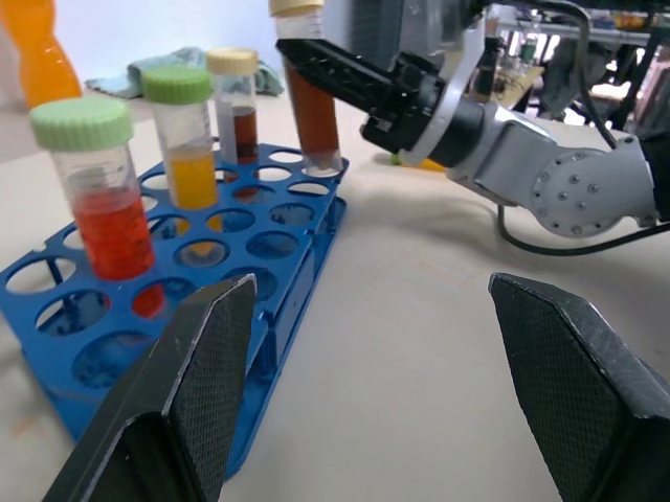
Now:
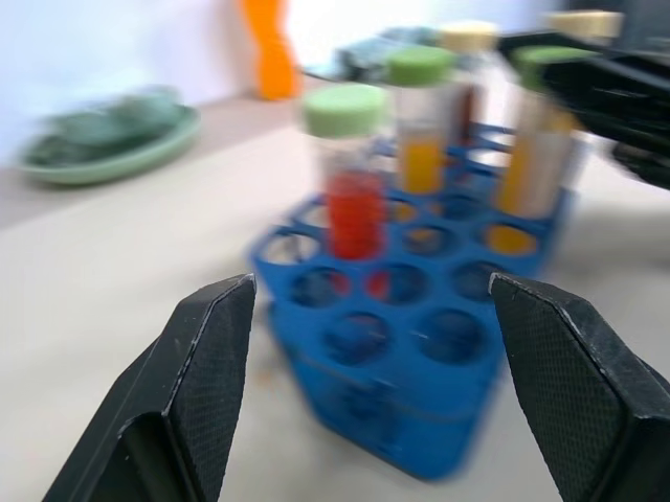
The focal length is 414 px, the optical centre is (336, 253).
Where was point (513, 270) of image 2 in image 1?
[276, 272]
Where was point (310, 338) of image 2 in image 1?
[61, 367]
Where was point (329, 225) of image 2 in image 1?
[84, 245]
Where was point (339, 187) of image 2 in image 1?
[89, 205]
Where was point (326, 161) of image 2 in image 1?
[68, 177]
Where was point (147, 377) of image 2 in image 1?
on the gripper
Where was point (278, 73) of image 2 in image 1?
[47, 84]
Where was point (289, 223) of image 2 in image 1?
[42, 247]
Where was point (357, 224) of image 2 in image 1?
[117, 242]
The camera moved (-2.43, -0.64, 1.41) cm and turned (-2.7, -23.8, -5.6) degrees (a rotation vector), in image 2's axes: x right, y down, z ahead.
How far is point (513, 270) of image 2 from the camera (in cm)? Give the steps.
Same point in image 1: (276, 272)
Lens distortion: small
Without the rotation = (276, 272) rotated by (2.7, 23.8, 5.6) degrees = (450, 255)
Disparity in x = 450 − 513 = -63 px
Pixels from centre = 450 − 336 = 114 px
Depth = (focal length × move right − pixels from centre × move ahead) ÷ disparity = (414 × (-2.43) − 114 × 1.41) ÷ (-63) = (-1006.02 − 160.74) ÷ (-63) = -1166.76 ÷ (-63) = 18.5 cm
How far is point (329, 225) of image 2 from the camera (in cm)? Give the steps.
Same point in image 1: (84, 245)
Lens distortion: small
Without the rotation = (84, 245) rotated by (2.7, 23.8, 5.6) degrees = (283, 214)
Disparity in x = 283 − 329 = -46 px
Pixels from centre = 283 − 336 = -53 px
Depth = (focal length × move right − pixels from centre × move ahead) ÷ disparity = (414 × (-2.43) − (-53) × 1.41) ÷ (-46) = (-1006.02 − (-74.73)) ÷ (-46) = -931.29 ÷ (-46) = 20.2 cm
